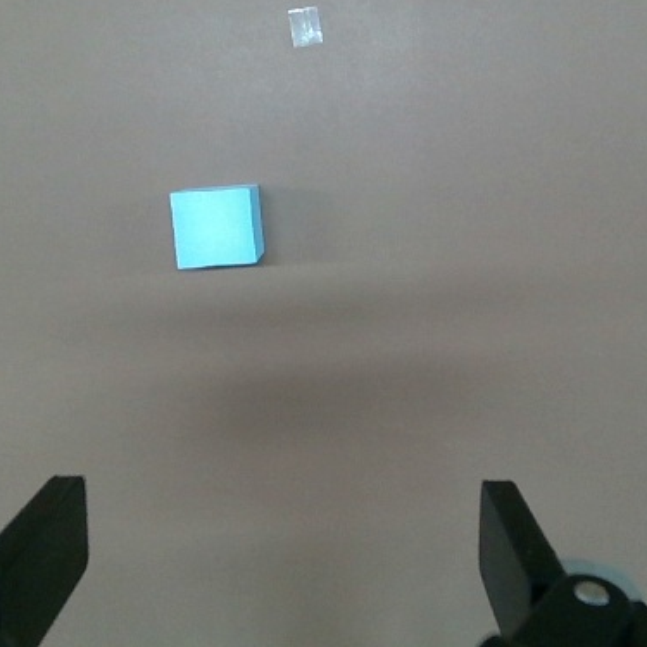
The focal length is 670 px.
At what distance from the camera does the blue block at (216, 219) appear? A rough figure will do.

The camera is 54cm from the blue block at (216, 219).

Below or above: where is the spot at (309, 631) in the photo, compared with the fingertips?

In the photo, the spot at (309, 631) is below the fingertips.

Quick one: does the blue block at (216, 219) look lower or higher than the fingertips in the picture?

The blue block at (216, 219) is higher in the picture.

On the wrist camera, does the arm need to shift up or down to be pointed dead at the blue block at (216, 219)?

The answer is up.

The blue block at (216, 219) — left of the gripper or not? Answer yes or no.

Yes.

